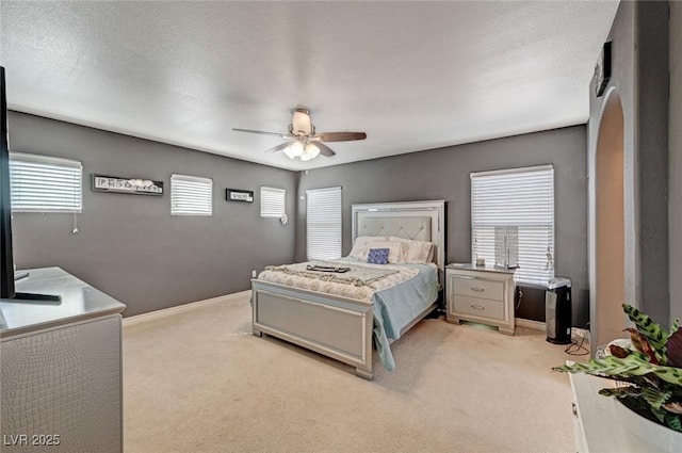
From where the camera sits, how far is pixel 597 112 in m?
2.17

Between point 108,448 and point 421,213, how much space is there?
424 cm

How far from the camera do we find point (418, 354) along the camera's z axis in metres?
2.95

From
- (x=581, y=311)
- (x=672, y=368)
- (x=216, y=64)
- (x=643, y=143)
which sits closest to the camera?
(x=672, y=368)

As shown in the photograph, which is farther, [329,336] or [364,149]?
[364,149]

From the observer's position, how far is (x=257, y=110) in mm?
3002

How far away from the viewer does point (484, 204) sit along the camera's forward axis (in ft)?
13.4

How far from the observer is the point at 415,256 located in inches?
167

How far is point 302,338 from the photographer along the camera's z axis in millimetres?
2959

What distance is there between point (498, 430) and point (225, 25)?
3182 millimetres

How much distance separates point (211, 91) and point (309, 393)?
9.25ft

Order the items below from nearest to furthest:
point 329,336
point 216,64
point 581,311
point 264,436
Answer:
point 264,436 → point 216,64 → point 329,336 → point 581,311

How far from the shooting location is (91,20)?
5.60ft

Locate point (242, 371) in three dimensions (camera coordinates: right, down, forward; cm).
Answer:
(-92, 136, 262)

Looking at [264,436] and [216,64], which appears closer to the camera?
[264,436]

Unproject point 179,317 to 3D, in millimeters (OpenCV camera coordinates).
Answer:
(-2361, 1325, 4082)

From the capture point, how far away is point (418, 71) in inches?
89.7

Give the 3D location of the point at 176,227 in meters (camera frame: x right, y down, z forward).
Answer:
(-2.59, 0.02, 4.39)

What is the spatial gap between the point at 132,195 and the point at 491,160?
515 cm

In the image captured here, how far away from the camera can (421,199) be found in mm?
4656

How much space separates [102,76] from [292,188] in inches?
163

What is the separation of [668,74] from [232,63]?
253cm

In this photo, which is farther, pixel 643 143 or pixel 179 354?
pixel 179 354
